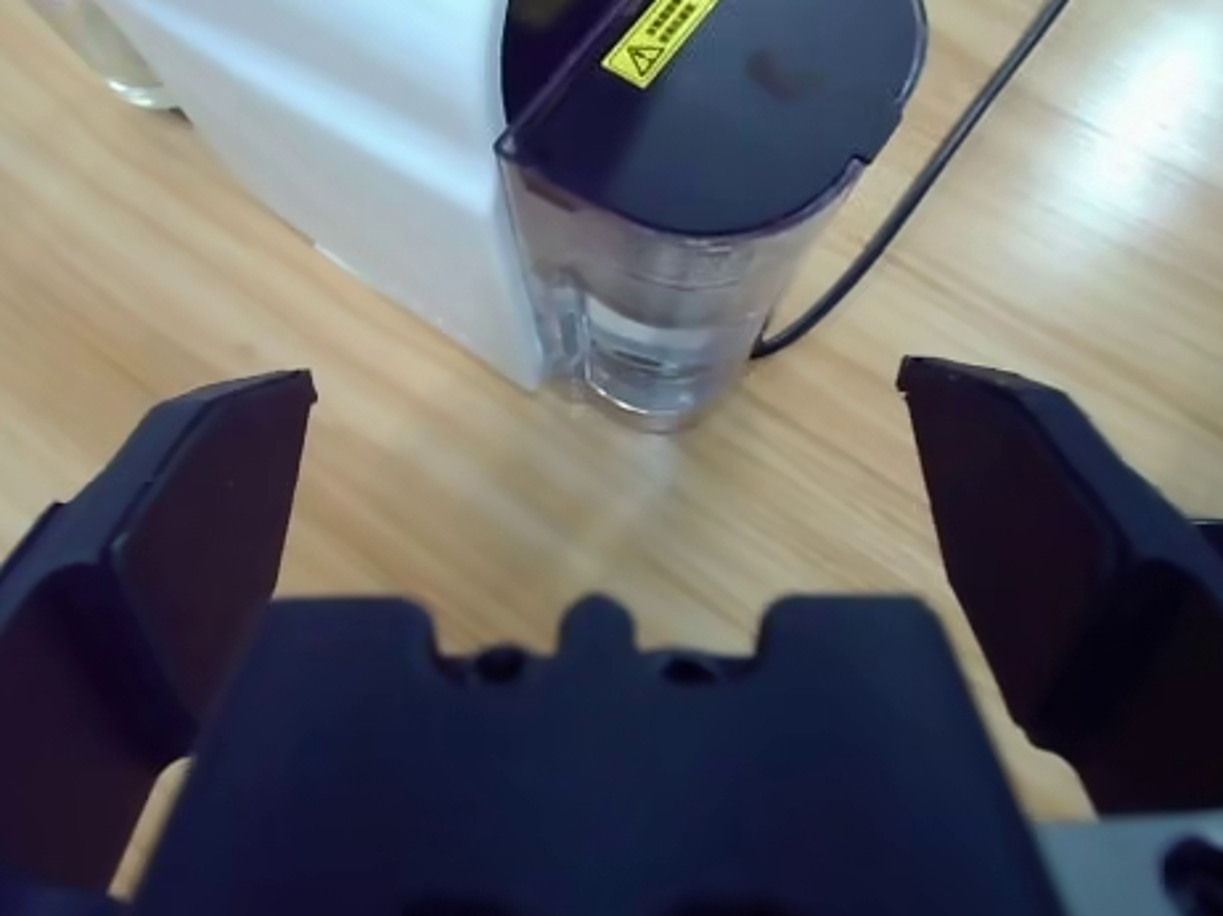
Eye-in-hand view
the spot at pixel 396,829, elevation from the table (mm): 266
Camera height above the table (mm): 316
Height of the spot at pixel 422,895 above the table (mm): 269
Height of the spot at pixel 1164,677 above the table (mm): 237
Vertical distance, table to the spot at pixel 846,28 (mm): 168
